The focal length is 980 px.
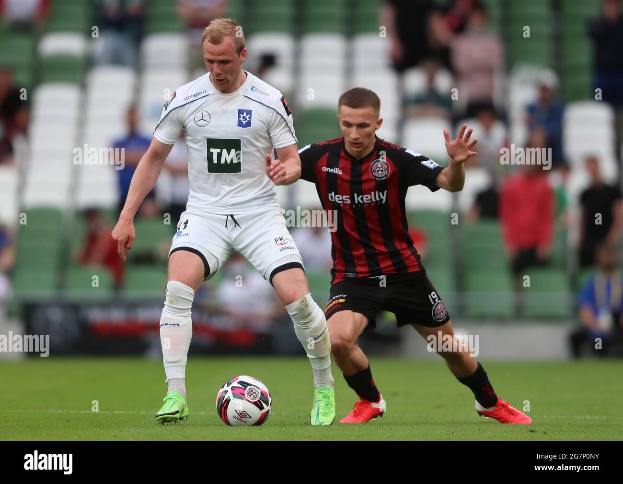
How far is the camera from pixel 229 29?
6.37 meters

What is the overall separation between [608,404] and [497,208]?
7.84m

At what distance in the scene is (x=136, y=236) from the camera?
16.5 meters

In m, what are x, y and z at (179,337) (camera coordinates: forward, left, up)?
(6.41, 0.86, -0.62)

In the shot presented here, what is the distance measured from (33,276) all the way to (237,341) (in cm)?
388

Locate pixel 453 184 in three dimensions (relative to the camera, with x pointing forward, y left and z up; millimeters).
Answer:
(6641, -964, 390)

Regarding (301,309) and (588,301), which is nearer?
(301,309)

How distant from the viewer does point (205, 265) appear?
6508 mm

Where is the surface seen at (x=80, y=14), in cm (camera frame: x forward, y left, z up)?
(2092, 493, 485)

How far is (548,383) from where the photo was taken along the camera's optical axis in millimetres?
11141

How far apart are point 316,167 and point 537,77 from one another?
1279 centimetres

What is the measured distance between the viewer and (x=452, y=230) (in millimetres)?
17047

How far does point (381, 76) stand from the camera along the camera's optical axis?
1922 cm

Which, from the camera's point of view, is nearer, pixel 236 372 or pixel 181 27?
pixel 236 372

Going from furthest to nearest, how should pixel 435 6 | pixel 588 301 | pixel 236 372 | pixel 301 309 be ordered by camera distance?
pixel 435 6
pixel 588 301
pixel 236 372
pixel 301 309

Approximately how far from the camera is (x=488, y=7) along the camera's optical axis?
65.3 ft

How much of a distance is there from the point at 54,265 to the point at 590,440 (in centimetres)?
1268

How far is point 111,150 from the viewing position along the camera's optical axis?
1669cm

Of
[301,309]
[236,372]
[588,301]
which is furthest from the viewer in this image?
[588,301]

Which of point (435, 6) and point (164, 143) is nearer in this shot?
point (164, 143)

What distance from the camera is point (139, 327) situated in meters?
15.3

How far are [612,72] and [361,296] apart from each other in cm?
1332

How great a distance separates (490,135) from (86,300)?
7.25m
